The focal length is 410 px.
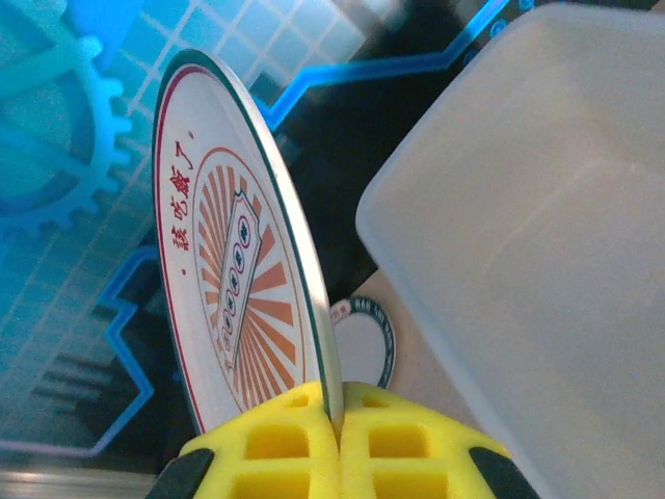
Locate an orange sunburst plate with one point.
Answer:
(234, 260)

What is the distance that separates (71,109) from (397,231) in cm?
32.6

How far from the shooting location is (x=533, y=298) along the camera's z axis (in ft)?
1.327

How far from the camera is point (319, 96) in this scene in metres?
0.425

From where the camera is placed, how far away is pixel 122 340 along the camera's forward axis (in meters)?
0.572

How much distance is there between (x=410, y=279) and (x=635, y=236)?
0.226 metres

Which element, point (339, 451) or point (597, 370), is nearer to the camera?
point (339, 451)

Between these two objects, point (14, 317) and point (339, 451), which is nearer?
point (339, 451)

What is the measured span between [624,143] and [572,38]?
133 millimetres

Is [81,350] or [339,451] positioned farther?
[81,350]

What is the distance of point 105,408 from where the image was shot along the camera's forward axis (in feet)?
2.150

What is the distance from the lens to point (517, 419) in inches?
14.55

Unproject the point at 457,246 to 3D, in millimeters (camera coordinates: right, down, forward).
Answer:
(137, -8, 450)

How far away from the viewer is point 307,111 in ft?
1.420

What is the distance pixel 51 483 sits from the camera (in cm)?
70.7

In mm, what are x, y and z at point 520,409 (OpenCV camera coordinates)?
(171, 143, 372)

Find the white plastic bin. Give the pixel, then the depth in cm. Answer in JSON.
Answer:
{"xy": [540, 209], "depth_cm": 43.8}

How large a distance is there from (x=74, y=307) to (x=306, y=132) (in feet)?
1.214

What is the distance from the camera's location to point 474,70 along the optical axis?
342 mm
